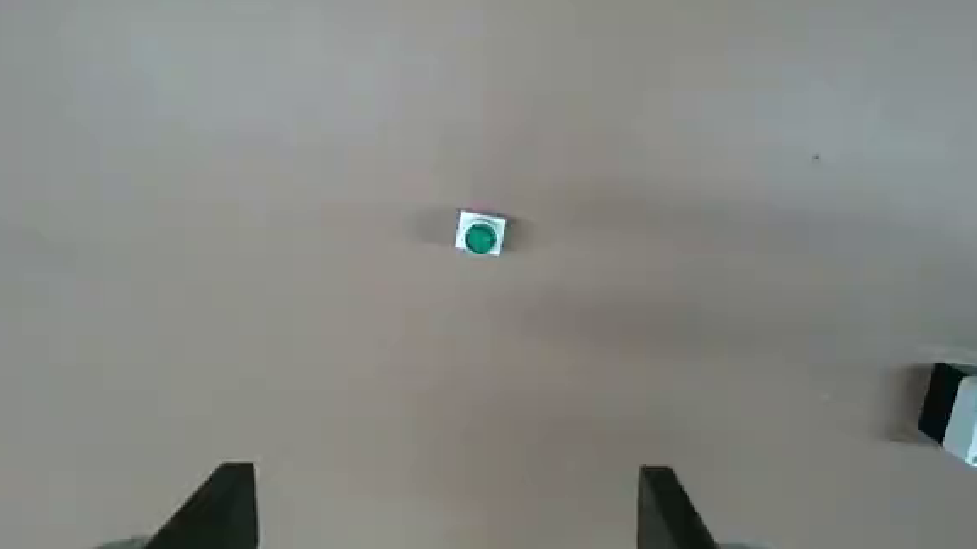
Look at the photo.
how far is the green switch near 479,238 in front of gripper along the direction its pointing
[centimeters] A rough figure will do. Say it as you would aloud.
thirty-six centimetres
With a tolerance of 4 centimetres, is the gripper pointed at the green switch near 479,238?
yes
